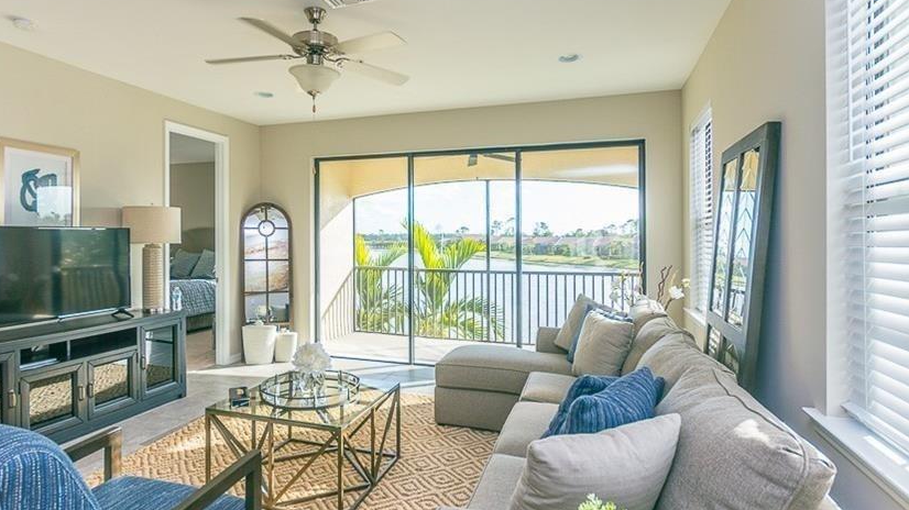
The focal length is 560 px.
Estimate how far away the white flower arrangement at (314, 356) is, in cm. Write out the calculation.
Edges: (293, 359), (331, 359)
Real size ≈ 21.0 cm
Size in the image = 331 - 293 = 38 px
Distance = focal length * real size / size in the image = 560 * 21.0 / 38 = 309.5 cm
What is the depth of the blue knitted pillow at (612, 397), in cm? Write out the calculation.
Edges: (545, 436), (665, 382)
Real size ≈ 39.7 cm
Size in the image = sqrt((665 - 545)^2 + (436 - 382)^2) = 132 px
Distance = focal length * real size / size in the image = 560 * 39.7 / 132 = 168.4 cm
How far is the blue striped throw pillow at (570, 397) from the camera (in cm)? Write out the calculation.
Edges: (541, 437), (603, 376)
Real size ≈ 32.0 cm
Size in the image = sqrt((603 - 541)^2 + (437 - 376)^2) = 87 px
Distance = focal length * real size / size in the image = 560 * 32.0 / 87 = 206.0 cm
